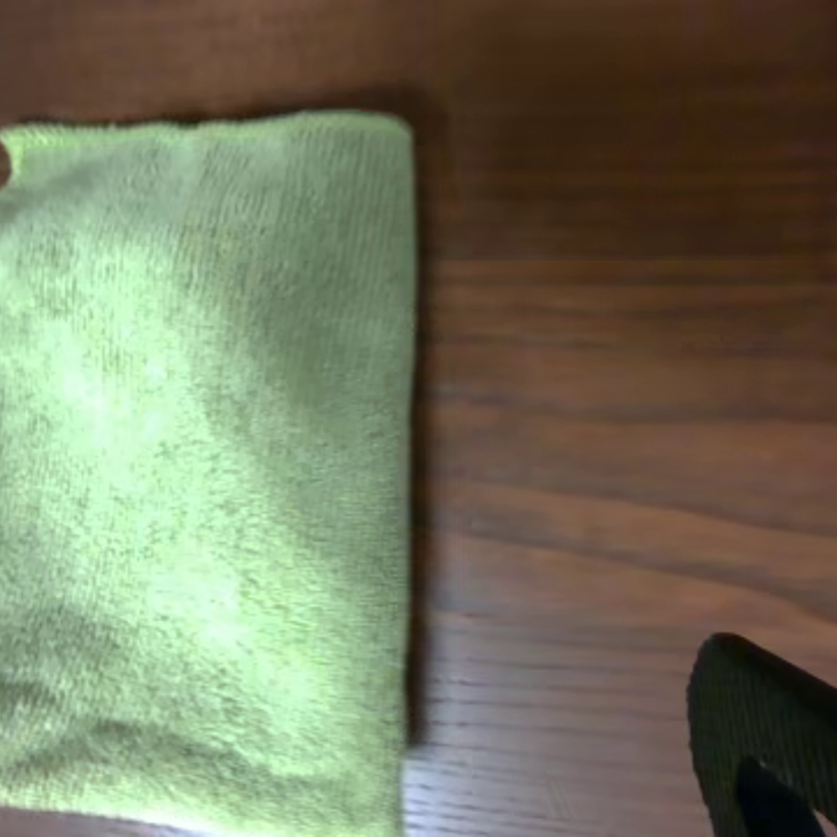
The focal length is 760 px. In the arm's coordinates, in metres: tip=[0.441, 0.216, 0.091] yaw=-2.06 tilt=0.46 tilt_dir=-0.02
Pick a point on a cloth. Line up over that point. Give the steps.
Cloth: at (108, 466)
Where the gripper would land: (388, 572)
Error right in the picture ≈ -0.069 m
Error up in the picture ≈ 0.020 m
Picture right, in the arm's axes = (cos(yaw), sin(yaw)) = (cos(-2.06), sin(-2.06)) = (-0.470, -0.883)
Picture up, in the arm's axes = (-sin(yaw), cos(yaw)) = (0.883, -0.470)
Move = error right × picture right + error up × picture up = -0.069 × (-0.470, -0.883) + 0.020 × (0.883, -0.470) = (0.050, 0.052) m
Target = tip + move = (0.441, 0.216) + (0.050, 0.052) = (0.491, 0.268) m
Distance to move = √(0.050² + 0.052²) = 0.072 m
Lined up to begin with (within 0.02 m)? 0.072 ≥ 0.02, so no
